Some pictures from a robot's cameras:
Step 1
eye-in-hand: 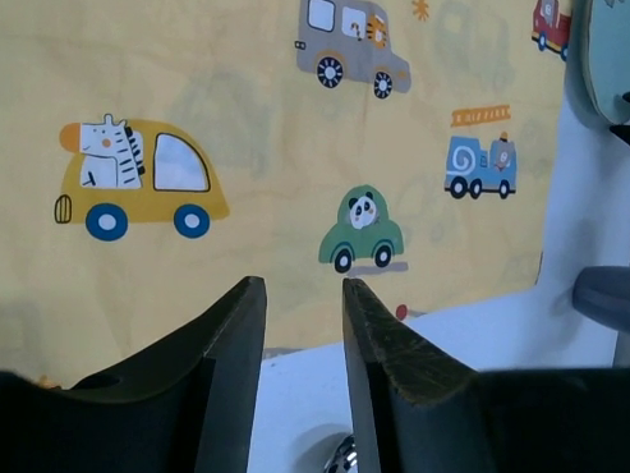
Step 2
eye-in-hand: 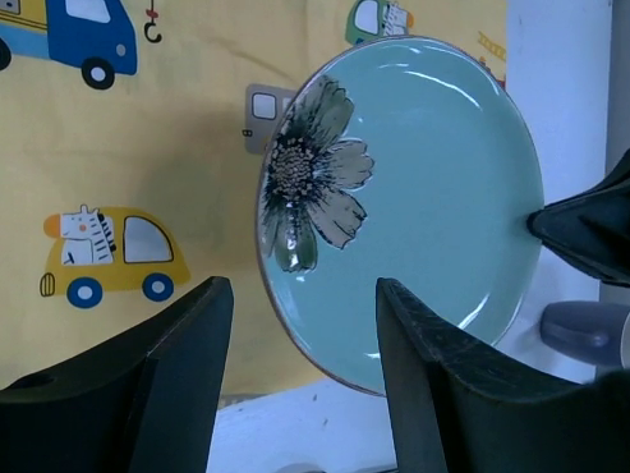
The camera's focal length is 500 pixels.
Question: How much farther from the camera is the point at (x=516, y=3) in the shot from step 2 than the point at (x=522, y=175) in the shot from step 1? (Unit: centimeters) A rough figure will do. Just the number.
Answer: 8

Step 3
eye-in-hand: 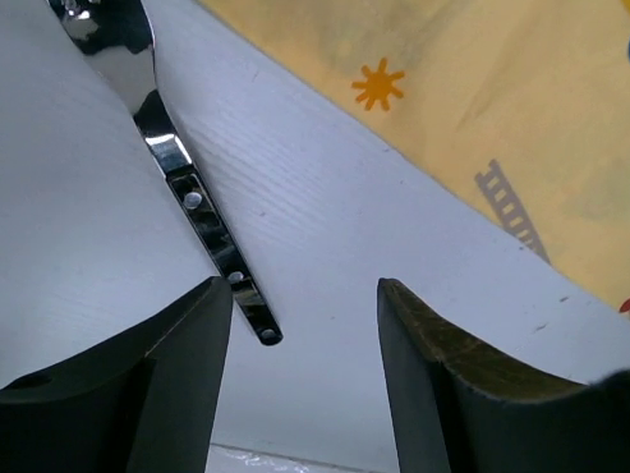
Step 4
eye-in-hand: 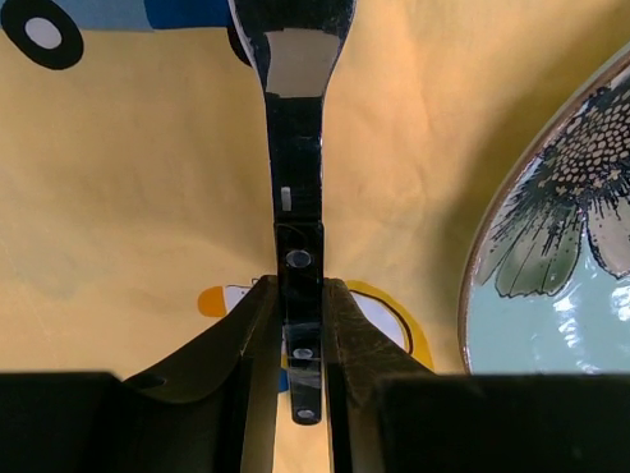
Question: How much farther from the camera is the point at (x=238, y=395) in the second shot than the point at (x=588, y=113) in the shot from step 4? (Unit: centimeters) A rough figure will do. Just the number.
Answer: 25

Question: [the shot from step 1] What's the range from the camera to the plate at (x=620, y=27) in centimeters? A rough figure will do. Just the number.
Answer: 56

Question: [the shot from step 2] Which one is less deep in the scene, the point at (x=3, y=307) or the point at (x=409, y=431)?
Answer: point at (x=409, y=431)

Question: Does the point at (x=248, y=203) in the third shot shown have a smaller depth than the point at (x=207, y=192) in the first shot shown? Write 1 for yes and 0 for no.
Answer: 1

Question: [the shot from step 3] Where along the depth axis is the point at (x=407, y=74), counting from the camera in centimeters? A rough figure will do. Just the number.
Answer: 18

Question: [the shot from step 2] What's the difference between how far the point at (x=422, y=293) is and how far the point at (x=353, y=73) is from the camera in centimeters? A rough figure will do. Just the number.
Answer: 4

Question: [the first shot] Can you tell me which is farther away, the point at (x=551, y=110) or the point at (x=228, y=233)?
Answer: point at (x=551, y=110)

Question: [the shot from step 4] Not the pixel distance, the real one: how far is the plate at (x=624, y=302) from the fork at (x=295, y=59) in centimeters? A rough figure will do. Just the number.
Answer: 13

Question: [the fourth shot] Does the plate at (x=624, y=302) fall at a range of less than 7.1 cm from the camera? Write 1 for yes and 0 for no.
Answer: 0

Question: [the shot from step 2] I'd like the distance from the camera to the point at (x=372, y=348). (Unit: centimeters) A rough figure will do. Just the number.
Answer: 27

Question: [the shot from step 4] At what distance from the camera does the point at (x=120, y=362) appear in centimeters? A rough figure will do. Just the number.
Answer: 19

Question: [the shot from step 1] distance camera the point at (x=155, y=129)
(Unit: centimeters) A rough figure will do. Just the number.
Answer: 25

